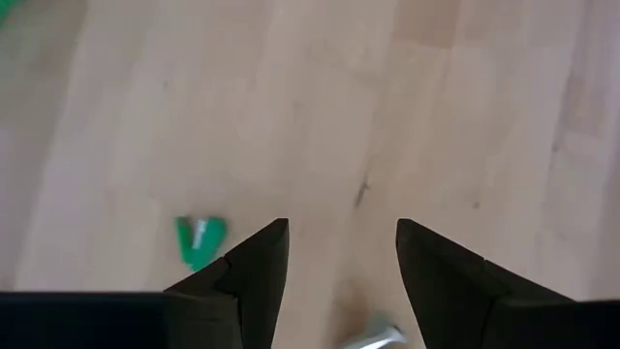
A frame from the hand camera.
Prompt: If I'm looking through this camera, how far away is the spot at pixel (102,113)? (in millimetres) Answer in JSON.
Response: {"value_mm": 244}

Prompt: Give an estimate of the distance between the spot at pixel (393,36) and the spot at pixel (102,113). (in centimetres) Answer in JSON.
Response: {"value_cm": 23.9}

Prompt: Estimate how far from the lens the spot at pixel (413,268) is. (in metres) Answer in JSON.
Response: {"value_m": 0.090}

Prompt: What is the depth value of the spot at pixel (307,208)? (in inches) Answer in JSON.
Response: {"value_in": 9.6}

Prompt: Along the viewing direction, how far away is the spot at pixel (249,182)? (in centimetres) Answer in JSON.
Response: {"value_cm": 24.4}

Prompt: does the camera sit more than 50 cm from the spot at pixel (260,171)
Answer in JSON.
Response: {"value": false}

